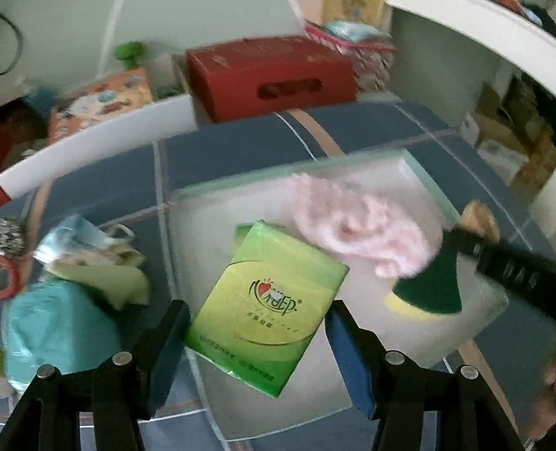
Using depth, how far is the blue checked bed at pixel (101,166) from the green tissue pack at pixel (268,312)? Tell me briefly. Answer: approx 375 mm
Check whether the white tray at pixel (412,166) lies at a greater depth than the pink fluffy cloth at pixel (359,228). Reply YES or NO. Answer: YES
What is the distance between the camera and the blue checked bed at pixel (101,166)? Answer in a sentence. Answer: That's 342 mm.
How far does the green tissue pack at pixel (268,312) lie from the point of view of this shot? Answer in a sentence. Answer: The green tissue pack at pixel (268,312) sits about 102 mm away.
Report the depth value at the surface at (149,233). Tell me briefly. Answer: About 268 mm.
Depth of the surface at (113,73) from the viewer? Tell me briefly. Answer: Around 527 mm.
